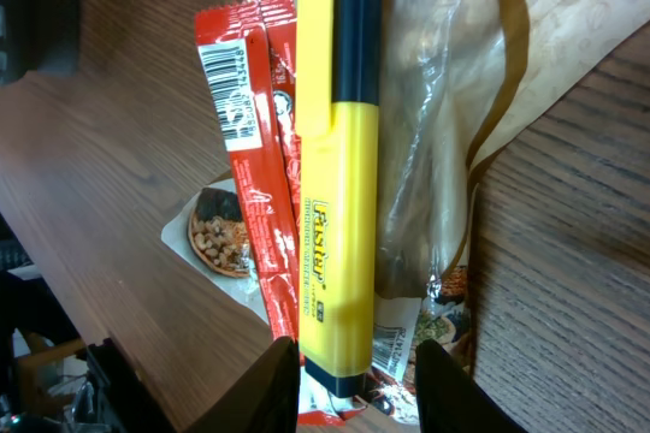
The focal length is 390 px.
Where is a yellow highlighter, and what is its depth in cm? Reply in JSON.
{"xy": [338, 23], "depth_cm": 9.5}
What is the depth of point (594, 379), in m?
0.12
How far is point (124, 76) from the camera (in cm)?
27.1
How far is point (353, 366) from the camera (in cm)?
10.7
